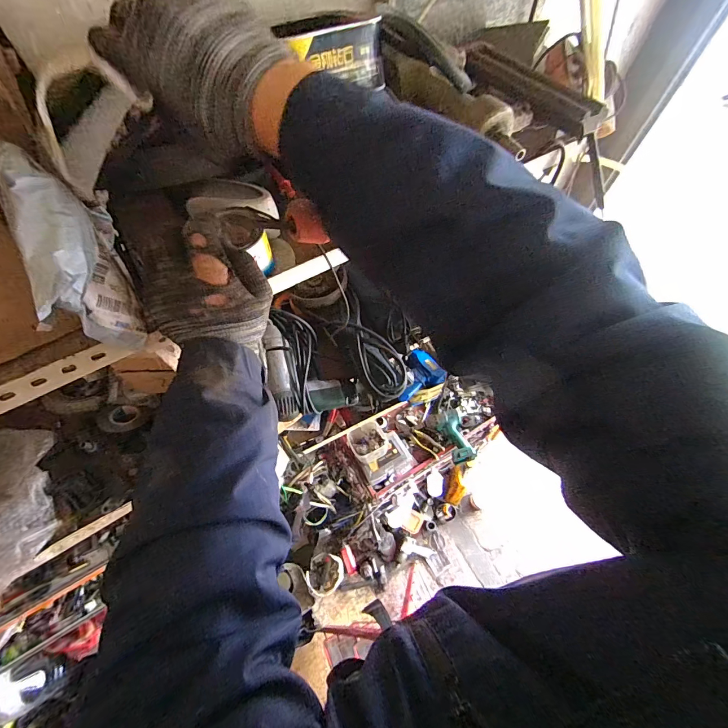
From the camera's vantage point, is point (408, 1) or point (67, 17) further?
point (408, 1)

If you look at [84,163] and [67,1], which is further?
[67,1]

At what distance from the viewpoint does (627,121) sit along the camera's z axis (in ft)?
2.60

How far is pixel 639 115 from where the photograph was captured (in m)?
0.77

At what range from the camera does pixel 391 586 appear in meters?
2.08

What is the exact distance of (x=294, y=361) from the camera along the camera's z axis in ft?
1.92

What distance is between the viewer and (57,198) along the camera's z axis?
0.23 metres

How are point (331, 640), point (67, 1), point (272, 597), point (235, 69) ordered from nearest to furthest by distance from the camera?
1. point (235, 69)
2. point (272, 597)
3. point (67, 1)
4. point (331, 640)

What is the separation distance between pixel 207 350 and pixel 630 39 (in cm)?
96.1

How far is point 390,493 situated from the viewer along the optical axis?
124.3 cm

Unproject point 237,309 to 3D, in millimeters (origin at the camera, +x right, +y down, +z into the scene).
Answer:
(-102, -44, 286)

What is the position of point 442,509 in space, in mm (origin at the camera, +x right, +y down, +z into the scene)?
(496, 919, 2236)

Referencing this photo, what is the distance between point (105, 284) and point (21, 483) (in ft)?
1.56

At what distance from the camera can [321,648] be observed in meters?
1.91

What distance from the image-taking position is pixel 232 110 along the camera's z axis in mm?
224

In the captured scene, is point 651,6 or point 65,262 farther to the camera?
point 651,6

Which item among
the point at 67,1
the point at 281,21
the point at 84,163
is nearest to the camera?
the point at 84,163

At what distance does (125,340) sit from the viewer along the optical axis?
299 millimetres

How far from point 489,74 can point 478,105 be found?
0.448 ft

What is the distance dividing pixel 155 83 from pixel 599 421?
0.33 metres

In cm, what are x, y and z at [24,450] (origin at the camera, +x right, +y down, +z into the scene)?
(-53.9, 13.7, 56.4)

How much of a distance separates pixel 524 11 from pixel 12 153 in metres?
0.64

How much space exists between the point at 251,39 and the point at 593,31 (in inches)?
14.26
